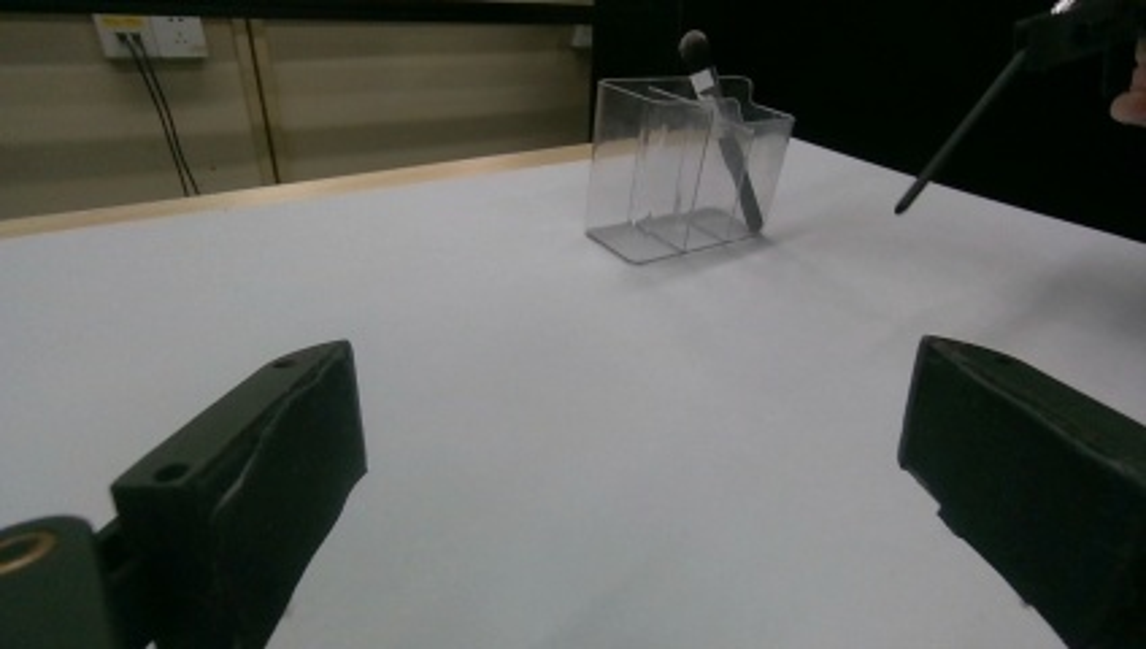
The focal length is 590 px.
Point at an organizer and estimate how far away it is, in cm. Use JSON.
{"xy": [685, 150], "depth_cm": 34.1}
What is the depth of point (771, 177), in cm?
39.8
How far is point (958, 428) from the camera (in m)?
0.082
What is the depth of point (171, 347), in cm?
25.9
